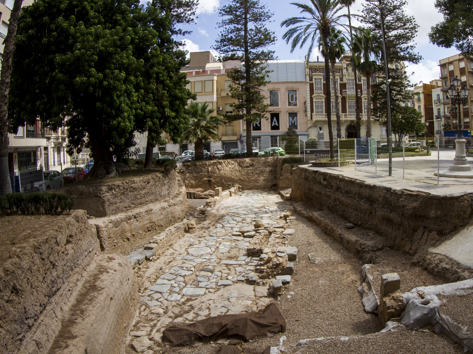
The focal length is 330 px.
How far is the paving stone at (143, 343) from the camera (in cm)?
548.4
